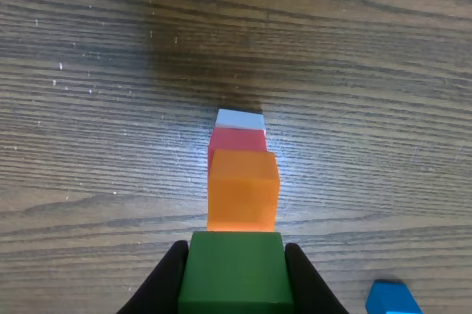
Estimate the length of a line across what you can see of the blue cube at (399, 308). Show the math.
Actual size ≈ 3.5 cm
Edge pixels: (366, 308), (420, 308)
Apparent size = 420 − 366 = 54 px
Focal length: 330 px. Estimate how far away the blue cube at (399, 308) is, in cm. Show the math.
Depth = focal length × actual size ÷ apparent size = 330 × 3.5 ÷ 54 = 21.4 cm
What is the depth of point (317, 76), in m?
0.176
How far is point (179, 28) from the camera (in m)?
0.168
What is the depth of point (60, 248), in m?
0.227
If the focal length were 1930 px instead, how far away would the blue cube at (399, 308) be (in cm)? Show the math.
Depth = focal length × actual size ÷ apparent size = 1930 × 3.5 ÷ 54 = 125.1 cm
